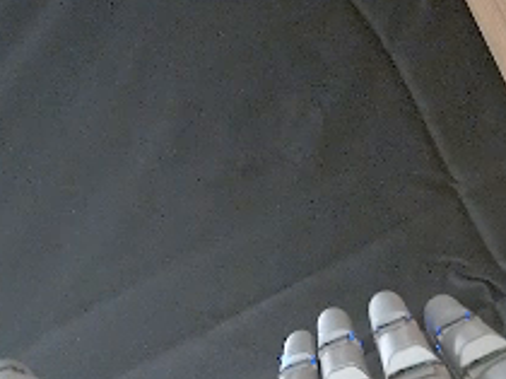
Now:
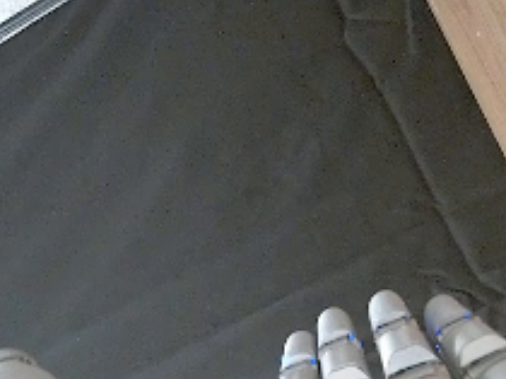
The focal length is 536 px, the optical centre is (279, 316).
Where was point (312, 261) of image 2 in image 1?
[318, 247]
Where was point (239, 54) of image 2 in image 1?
[230, 9]
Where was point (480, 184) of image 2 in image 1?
[501, 160]
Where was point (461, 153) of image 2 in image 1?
[480, 124]
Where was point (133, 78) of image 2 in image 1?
[113, 36]
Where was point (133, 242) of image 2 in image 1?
[122, 224]
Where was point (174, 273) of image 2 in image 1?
[168, 260]
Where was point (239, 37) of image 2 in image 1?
out of view
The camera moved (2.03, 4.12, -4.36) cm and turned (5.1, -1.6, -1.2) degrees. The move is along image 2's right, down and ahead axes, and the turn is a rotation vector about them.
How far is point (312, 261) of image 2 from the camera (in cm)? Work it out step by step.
Same point in image 1: (318, 247)
Lens distortion: small, but non-square pixels can throw off triangulation
Depth by eye: about 61.2 cm
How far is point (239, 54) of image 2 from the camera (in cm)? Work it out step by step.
Same point in image 1: (230, 9)
Lens distortion: small, but non-square pixels can throw off triangulation
Depth by eye: about 75.9 cm
